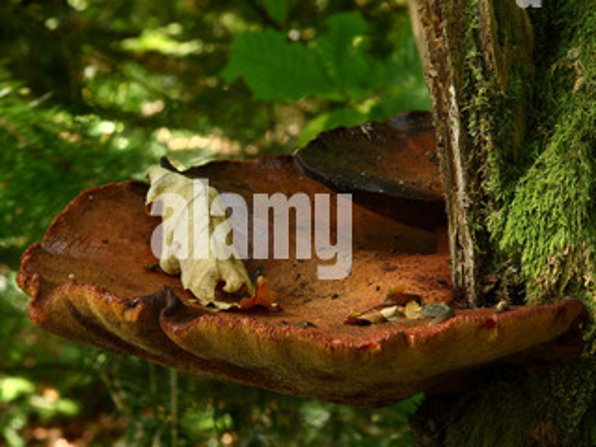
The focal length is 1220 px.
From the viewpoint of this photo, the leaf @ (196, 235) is 57.0 cm away.
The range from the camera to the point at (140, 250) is 58.9 cm.
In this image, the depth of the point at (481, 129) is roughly 54.1 cm.
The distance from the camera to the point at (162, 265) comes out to 57.5 cm.
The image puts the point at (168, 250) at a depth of 57.5 cm.
